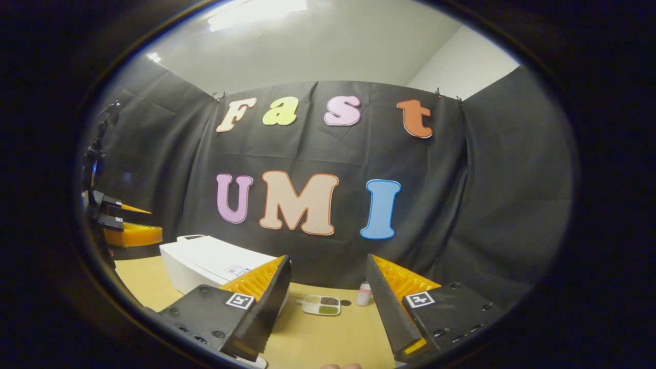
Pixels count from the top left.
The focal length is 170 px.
Measured from the camera, the food tray at 321,305 is 51.9 centimetres away.
The point at 367,293 and the point at 383,90 differ in depth, and the closer of them is the point at 367,293.
The z-distance from the camera to the small bottle at 364,294 is 53.3 centimetres.
